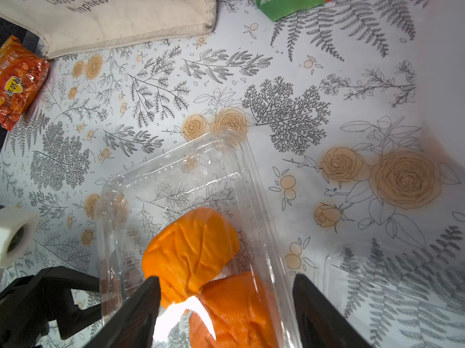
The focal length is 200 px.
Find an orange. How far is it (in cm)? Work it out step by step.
Pixel: (189, 252)
Edges: (164, 228), (210, 280)
Size in pixels = √((210 - 164)² + (280 - 228)²) = 69 px
True size ≈ 5.1 cm
Distance from the camera = focal length × true size / size in pixels = 200 × 5.1 / 69 = 14.8 cm
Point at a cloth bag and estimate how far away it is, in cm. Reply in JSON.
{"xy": [76, 25], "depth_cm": 29.9}
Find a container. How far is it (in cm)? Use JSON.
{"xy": [204, 175], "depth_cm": 20.6}
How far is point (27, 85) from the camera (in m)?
0.34
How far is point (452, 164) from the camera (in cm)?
13.2
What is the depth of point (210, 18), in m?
0.23
